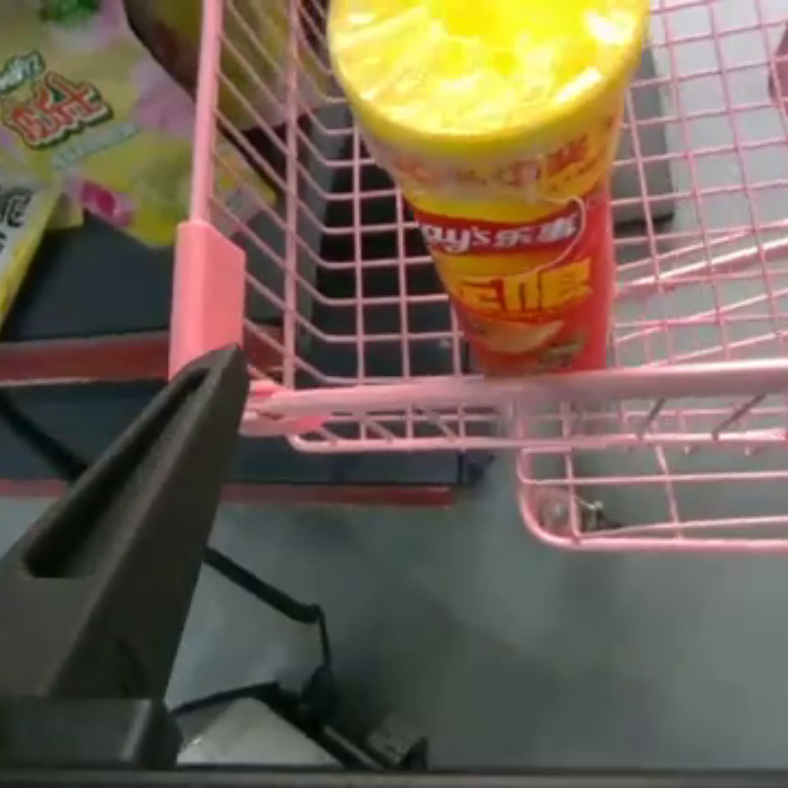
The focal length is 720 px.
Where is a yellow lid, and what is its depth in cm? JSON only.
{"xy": [473, 75], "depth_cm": 14.7}
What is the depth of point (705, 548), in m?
0.739
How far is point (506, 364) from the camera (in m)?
0.279
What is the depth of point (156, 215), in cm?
49.9
